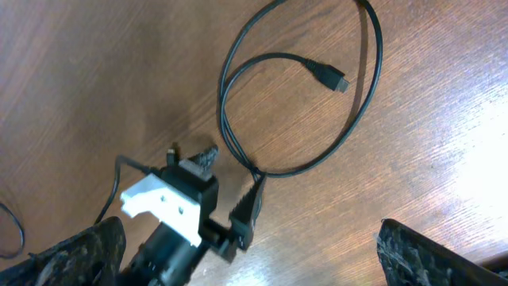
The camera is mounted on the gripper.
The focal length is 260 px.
Compared with the jaws, the small plug at (327, 74) is off to the right.
The distance from the camera to the small plug at (327, 74) is 281 millimeters.
Looking through the wrist camera, the vertical separation between the gripper's forward line and the small plug at (327, 74) is 22 millimeters up.
